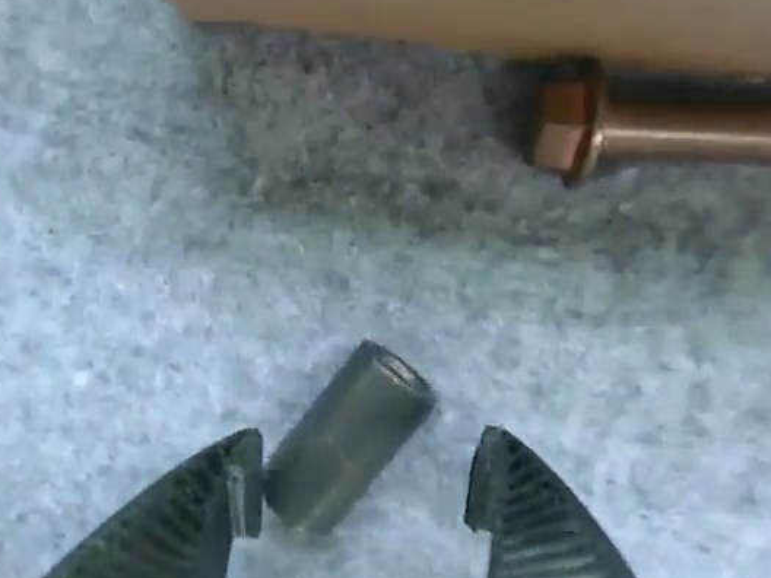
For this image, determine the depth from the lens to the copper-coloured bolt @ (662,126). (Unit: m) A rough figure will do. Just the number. 0.12
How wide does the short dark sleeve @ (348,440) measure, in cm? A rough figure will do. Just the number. 2
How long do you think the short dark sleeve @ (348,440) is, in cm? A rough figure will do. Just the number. 4
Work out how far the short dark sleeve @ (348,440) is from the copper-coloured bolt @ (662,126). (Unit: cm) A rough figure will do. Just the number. 8
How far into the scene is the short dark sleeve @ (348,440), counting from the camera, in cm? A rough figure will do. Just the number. 13
